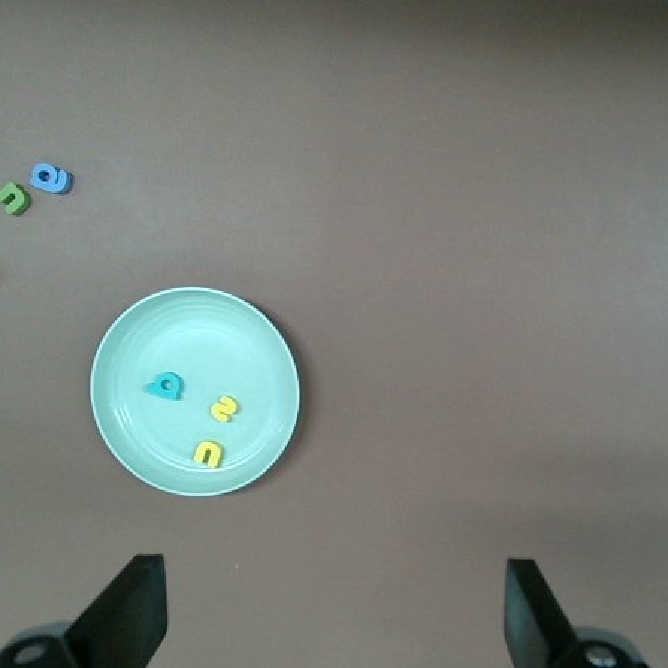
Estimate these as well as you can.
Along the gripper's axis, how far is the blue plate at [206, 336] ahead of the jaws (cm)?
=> The forward offset of the blue plate at [206, 336] from the gripper's fingertips along the gripper's axis is 40.1 cm.
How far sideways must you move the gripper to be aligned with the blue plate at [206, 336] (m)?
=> The lateral move that lines the hand up with the blue plate at [206, 336] is 0.151 m left.
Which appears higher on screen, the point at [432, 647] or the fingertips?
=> The fingertips are higher in the picture.
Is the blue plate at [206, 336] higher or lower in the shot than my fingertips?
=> In the shot, the blue plate at [206, 336] appears higher than the fingertips.
